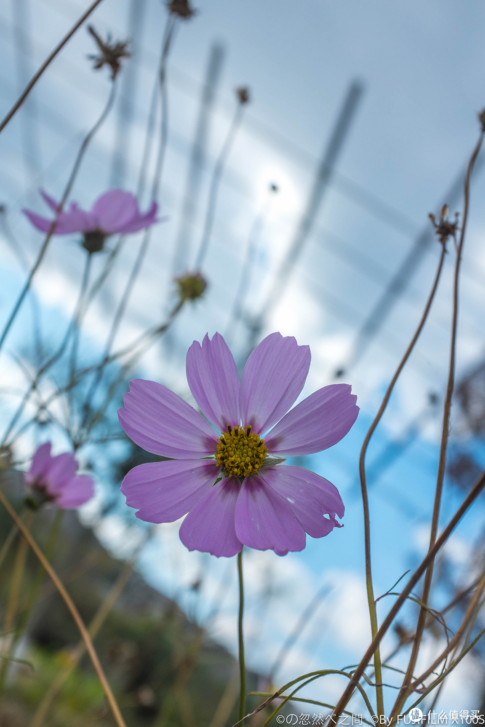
Q1. Which of the green flower stem @ (x=240, y=642) and the flower disc florets @ (x=240, y=452) is the camera farther from?
A1. the flower disc florets

Q2. Is the pink cosmos flower @ (x=238, y=448) small enough across to fit a 3 centimeters opening? (yes/no)
A2. no

Q3. Give the true size of the flower petal @ (x=272, y=380) along its longest axis.
A3. 2.9 centimeters

Q4. Does the flower disc florets @ (x=240, y=452) stretch wider than 3.3 centimeters? (yes/no)
A4. no

Q5. need width of the flower petal @ (x=272, y=380)
A5. 1.7 centimeters

